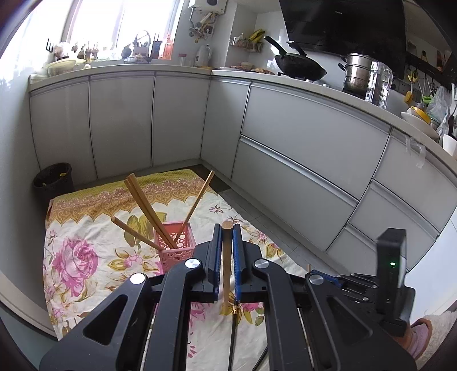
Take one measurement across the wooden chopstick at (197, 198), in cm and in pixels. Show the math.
Actual size: about 17.3 cm
Edges: (174, 242), (213, 170)
Apparent size = sqrt((213 - 174)^2 + (242 - 170)^2) = 82 px
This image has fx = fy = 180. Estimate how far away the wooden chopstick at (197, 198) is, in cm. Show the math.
Depth = focal length * actual size / apparent size = 180 * 17.3 / 82 = 38.0 cm
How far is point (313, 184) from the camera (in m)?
0.732
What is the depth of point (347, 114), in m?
0.531
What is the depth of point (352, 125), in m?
0.527
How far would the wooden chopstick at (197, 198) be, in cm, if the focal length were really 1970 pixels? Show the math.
Depth = focal length * actual size / apparent size = 1970 * 17.3 / 82 = 415.6 cm
